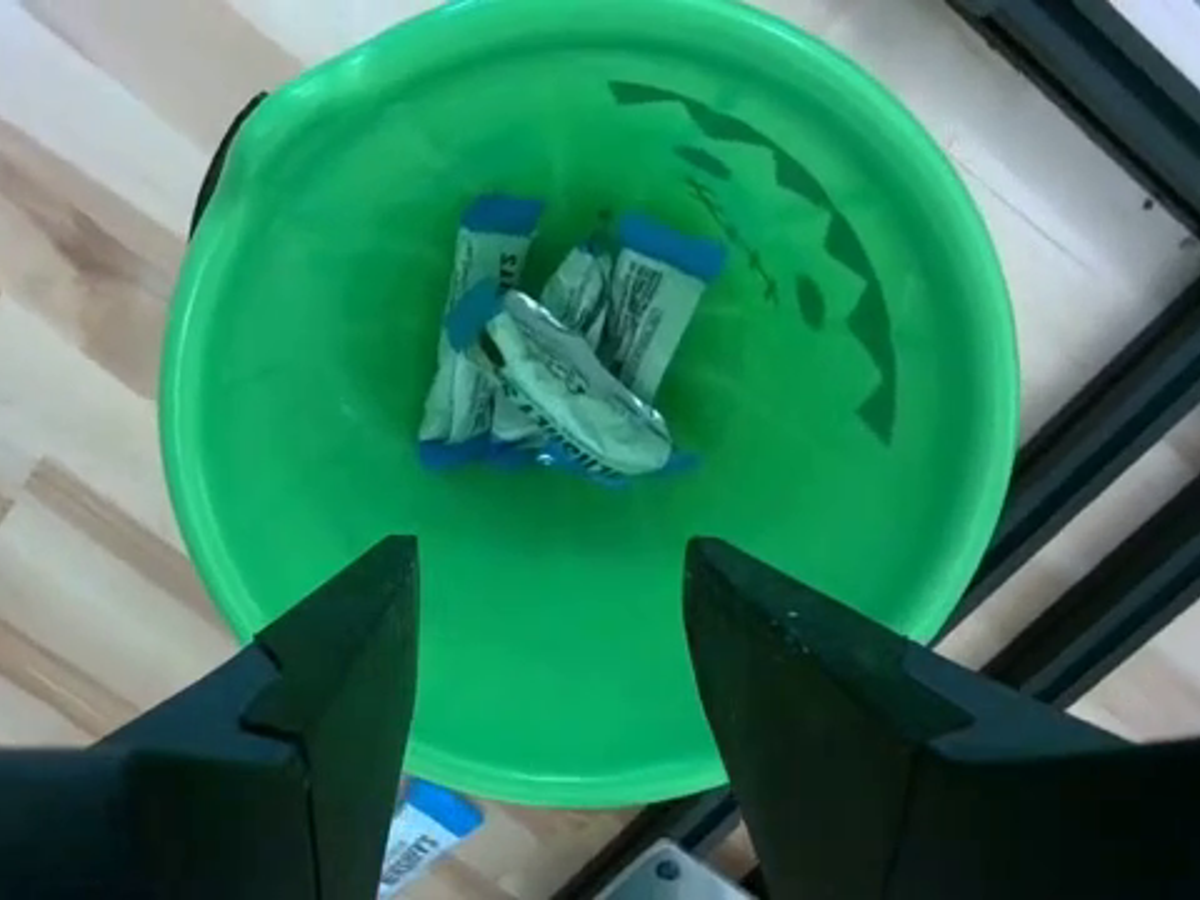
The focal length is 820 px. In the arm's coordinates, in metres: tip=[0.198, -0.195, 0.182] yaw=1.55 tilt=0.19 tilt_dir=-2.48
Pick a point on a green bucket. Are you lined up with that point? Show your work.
Green bucket: at (663, 108)
Spot straight below the gripper: (587, 407)
Offset right in the image ≈ 0.015 m
Offset up in the image ≈ 0.075 m
Image right, in the arm's axes = (cos(yaw), sin(yaw)) = (cos(1.55), sin(1.55)) = (0.021, 1.000)
Image up, in the arm's axes = (-sin(yaw), cos(yaw)) = (-1.000, 0.021)
Move = offset right · image right + offset up · image up = 0.015 · (0.021, 1.000) + 0.075 · (-1.000, 0.021) = (-0.075, 0.017) m
Target = tip + move = (0.198, -0.195) + (-0.075, 0.017) = (0.123, -0.178) m
Length of the move = √((-0.075)² + 0.017²) = 0.077 m
Lined up (within 0.02 m)? 0.077 ≥ 0.02, so no
